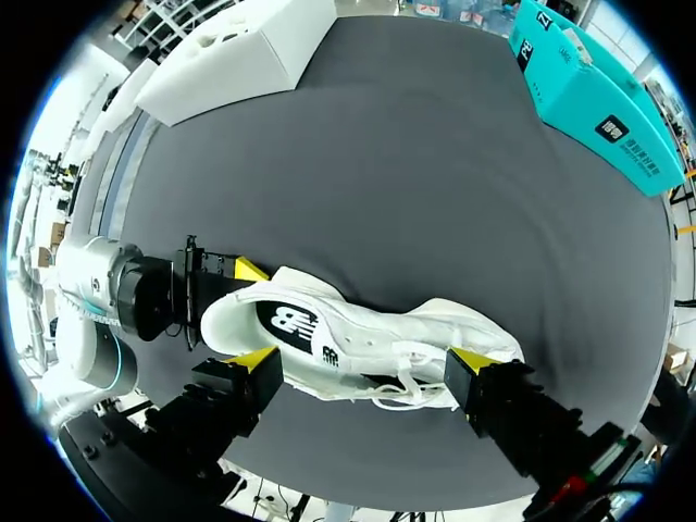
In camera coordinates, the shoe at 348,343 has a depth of 6.1 inches.
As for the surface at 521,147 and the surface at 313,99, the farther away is the surface at 313,99.
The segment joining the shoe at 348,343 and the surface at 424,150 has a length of 9.0 inches.
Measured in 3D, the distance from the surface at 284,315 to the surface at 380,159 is 8.0 inches.
